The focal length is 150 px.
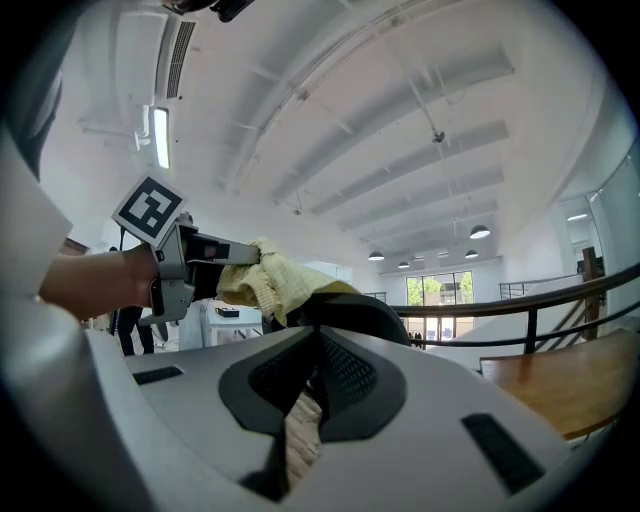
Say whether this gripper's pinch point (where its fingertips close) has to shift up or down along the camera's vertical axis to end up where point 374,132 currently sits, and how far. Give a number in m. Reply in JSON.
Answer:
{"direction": "up", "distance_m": 2.064}

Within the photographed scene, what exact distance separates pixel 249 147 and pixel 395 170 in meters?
3.18

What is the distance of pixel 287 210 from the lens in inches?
179.92

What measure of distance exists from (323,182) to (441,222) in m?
4.23

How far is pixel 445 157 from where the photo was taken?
7.598 feet

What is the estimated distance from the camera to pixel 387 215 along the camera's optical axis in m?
4.65

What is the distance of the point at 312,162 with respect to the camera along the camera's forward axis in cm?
295.5

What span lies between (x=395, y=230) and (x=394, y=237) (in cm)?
51.4

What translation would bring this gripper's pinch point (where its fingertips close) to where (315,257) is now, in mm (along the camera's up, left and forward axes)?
(-70, 126, 5084)

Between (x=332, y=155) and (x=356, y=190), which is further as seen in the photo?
(x=356, y=190)

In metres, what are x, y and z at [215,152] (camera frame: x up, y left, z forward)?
(1.977, 2.019, 2.264)

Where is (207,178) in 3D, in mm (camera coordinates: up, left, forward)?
(1804, 2669, 2898)

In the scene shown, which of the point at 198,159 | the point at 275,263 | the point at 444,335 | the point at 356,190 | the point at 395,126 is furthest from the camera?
the point at 444,335

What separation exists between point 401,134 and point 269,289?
3.38 metres

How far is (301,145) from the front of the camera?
2.50 metres

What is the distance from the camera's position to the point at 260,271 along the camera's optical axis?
192mm

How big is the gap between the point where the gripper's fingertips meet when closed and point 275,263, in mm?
108

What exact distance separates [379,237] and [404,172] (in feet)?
10.87

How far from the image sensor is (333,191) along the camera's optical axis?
13.236 feet

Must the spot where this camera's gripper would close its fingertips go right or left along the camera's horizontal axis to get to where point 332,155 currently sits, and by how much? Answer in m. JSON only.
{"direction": "right", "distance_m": 0.268}

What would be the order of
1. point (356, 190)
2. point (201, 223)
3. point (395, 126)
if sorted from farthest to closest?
point (356, 190)
point (201, 223)
point (395, 126)

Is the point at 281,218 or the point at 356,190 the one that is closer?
the point at 356,190

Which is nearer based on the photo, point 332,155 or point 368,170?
point 332,155

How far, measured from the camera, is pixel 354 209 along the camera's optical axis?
191.09 inches

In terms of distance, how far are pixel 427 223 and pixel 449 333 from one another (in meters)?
4.31

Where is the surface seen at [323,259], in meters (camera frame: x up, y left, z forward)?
(-0.200, -0.150, 5.419)

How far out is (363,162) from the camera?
296.2cm
